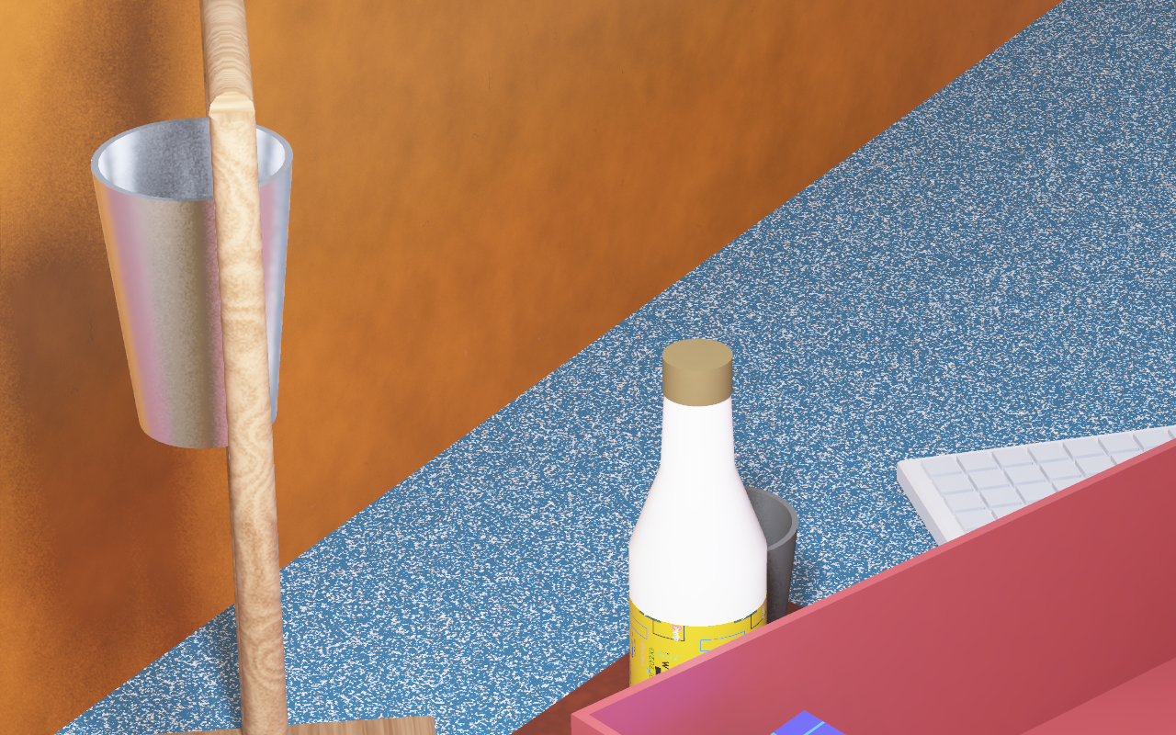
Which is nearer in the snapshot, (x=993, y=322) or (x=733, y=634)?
(x=733, y=634)

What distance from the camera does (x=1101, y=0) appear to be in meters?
2.762

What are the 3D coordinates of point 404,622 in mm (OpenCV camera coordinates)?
(-89, 123, 2081)

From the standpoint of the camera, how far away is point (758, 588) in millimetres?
1858

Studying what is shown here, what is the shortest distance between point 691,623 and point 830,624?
61 millimetres

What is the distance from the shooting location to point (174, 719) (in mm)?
2005

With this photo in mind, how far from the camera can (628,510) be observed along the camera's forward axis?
2.176 meters

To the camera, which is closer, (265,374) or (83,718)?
(265,374)

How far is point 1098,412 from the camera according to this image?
2.263 m

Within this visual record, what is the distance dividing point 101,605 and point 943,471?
0.436 meters

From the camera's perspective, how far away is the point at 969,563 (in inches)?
75.13

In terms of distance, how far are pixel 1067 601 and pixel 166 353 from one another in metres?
0.493

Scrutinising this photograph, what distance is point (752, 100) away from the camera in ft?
8.795

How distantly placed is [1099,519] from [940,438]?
0.286m

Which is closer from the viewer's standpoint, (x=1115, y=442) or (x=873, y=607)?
(x=873, y=607)

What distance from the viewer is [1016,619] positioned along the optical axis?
1.945 m

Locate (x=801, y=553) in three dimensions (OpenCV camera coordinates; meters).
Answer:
(0.106, 0.092, 2.135)
